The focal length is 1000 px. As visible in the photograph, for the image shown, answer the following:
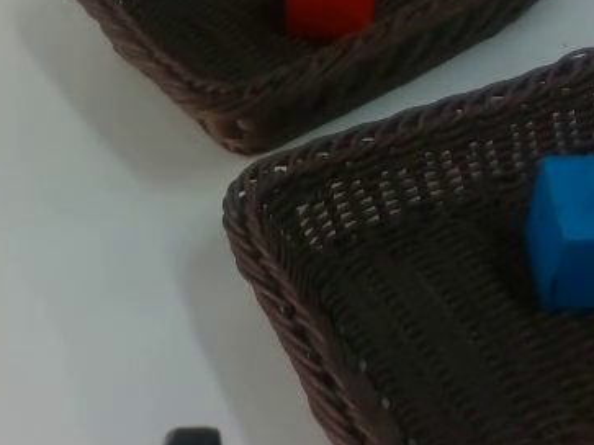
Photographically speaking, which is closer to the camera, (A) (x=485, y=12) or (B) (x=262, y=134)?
(B) (x=262, y=134)

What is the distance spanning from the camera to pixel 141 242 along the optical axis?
0.504 metres

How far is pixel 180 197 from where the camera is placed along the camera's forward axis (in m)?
0.524

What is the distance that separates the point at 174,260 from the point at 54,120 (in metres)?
0.126

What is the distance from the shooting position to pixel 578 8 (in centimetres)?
62.7

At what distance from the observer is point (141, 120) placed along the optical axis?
1.845 ft

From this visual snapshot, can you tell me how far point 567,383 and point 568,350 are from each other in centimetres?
1.7

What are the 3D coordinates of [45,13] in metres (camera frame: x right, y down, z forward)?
(-0.158, -0.131, 0.624)

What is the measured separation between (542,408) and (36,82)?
33.7 cm

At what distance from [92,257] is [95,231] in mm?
17

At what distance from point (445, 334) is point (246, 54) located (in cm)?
21.1

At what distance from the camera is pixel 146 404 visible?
0.444 metres

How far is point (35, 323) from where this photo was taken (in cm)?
47.2

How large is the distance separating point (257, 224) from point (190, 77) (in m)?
0.092

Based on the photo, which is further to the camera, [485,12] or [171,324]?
[485,12]

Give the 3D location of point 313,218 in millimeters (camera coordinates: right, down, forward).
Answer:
(8, -2, 473)

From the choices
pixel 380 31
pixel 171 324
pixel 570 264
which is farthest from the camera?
pixel 380 31

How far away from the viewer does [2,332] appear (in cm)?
46.8

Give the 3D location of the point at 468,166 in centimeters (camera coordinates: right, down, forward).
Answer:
(8.3, -2.7, 49.2)

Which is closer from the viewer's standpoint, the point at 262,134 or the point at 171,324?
the point at 171,324

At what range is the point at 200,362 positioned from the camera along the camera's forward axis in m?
0.458

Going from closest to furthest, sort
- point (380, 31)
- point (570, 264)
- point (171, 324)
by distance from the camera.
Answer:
1. point (570, 264)
2. point (171, 324)
3. point (380, 31)

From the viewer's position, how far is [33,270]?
492 mm
